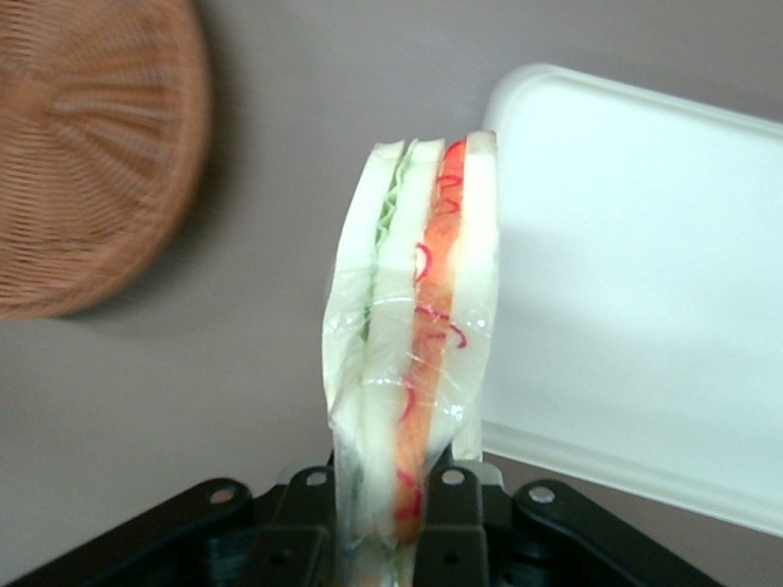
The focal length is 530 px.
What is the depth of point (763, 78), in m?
0.338
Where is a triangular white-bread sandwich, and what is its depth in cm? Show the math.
Location: (414, 290)
Endpoints: (324, 327), (488, 345)
Size in the image = √((488 − 324)² + (345 − 327)²) = 165 px
Physical size ≈ 4.3 cm
Depth = focal length × physical size ÷ size in the image = 530 × 4.3 ÷ 165 = 13.8 cm
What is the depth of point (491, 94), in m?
0.354
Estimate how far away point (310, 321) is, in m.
0.387
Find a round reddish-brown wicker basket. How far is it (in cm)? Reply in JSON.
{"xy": [104, 89], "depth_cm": 36.1}
